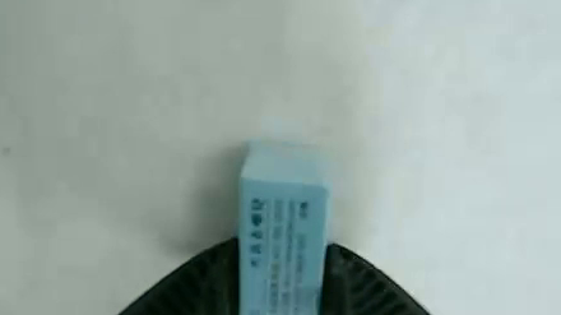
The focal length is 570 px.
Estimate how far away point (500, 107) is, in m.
0.14
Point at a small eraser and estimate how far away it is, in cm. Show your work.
Position in the image: (278, 209)
Edge pixels: (239, 287), (320, 290)
Size in the image = √((320 − 239)² + (290 − 287)²) = 81 px
Actual size ≈ 1.8 cm
Distance = focal length × actual size ÷ size in the image = 570 × 1.8 ÷ 81 = 12.7 cm
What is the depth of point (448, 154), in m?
0.15
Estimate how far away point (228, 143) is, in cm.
14.3
